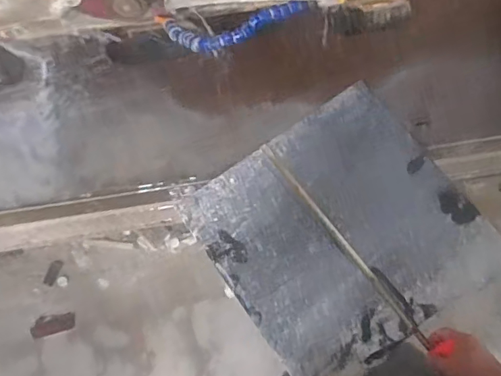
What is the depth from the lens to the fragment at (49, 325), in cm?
144.3
